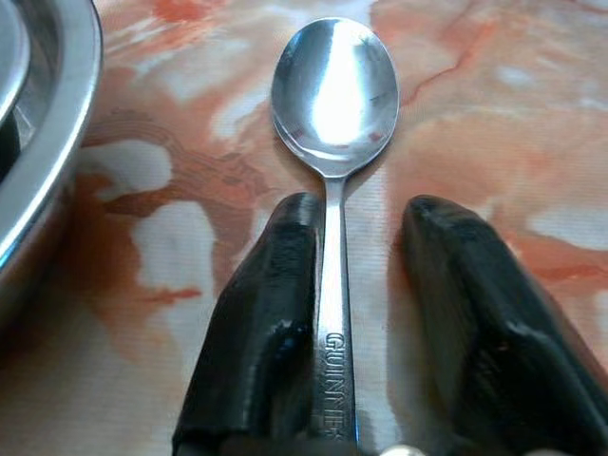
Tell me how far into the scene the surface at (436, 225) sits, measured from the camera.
~7.9 centimeters
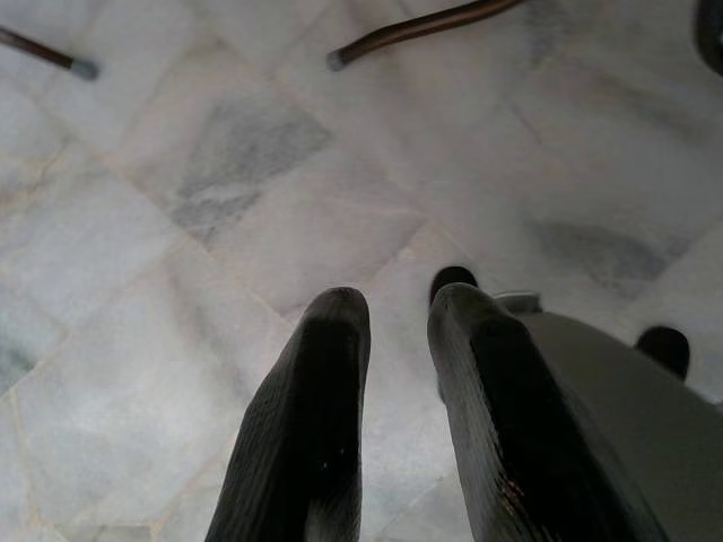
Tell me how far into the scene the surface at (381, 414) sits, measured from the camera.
~64.9 centimeters
